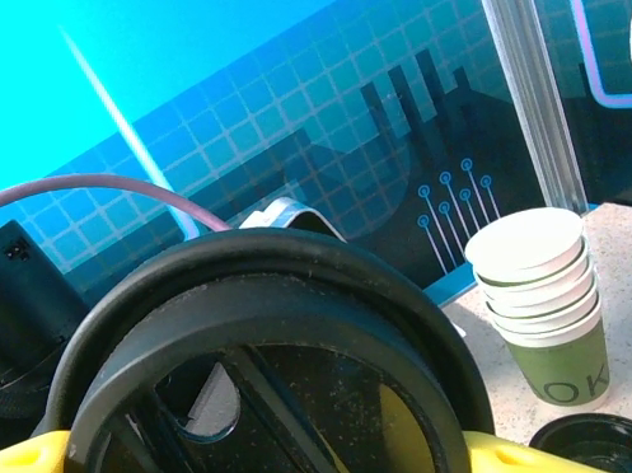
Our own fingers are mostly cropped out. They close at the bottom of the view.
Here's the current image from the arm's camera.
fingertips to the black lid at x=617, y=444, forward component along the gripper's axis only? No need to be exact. 21 cm along the approach axis.
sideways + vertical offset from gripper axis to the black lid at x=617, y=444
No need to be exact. It's 26 cm right and 20 cm down in the gripper's frame.
